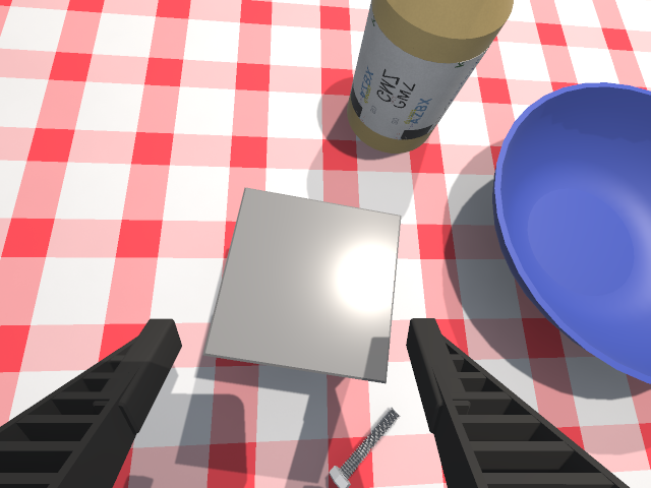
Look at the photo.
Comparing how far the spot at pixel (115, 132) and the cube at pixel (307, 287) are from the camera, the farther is the spot at pixel (115, 132).
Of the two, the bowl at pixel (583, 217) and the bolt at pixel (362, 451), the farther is the bowl.
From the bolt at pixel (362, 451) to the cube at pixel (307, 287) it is 9 cm.
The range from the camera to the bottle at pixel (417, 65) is 14 cm.
